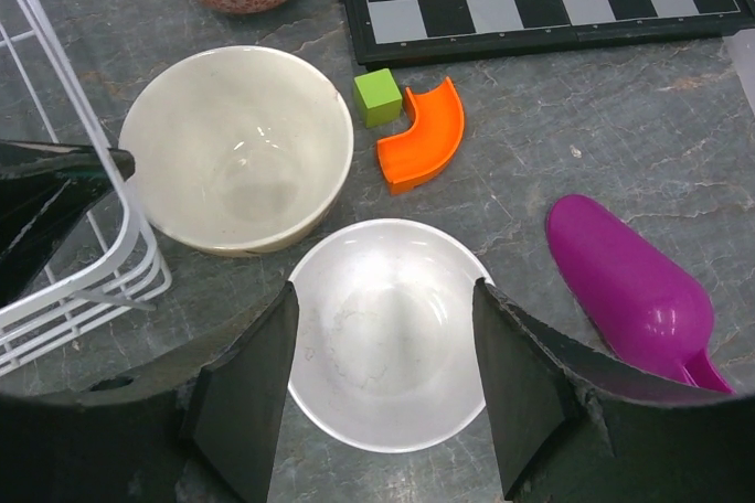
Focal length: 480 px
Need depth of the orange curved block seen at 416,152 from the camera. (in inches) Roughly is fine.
12 inches.
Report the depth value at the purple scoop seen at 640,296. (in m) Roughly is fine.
0.26 meters.
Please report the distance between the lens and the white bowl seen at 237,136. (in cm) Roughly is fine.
29 centimeters.
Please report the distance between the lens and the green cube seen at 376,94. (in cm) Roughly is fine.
30 centimeters.
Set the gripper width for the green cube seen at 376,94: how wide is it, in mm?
28 millimeters.
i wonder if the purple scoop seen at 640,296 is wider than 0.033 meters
Yep.
